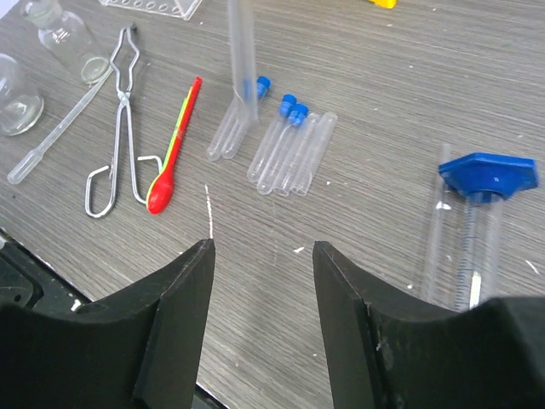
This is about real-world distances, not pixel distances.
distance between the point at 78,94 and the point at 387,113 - 0.319m
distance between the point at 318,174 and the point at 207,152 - 0.098m
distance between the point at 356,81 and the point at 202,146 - 0.148m
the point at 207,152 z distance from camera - 0.290m
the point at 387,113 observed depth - 0.275m
